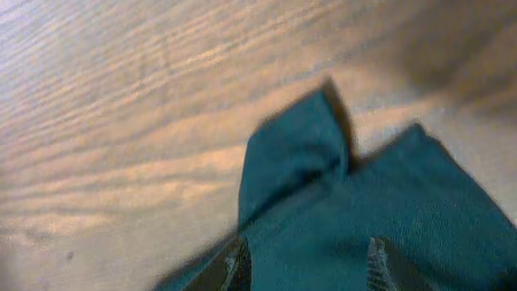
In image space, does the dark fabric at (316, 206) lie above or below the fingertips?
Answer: above
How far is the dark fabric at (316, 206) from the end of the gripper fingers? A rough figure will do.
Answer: 12cm
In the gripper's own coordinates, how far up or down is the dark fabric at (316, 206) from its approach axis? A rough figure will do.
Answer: down by 6cm
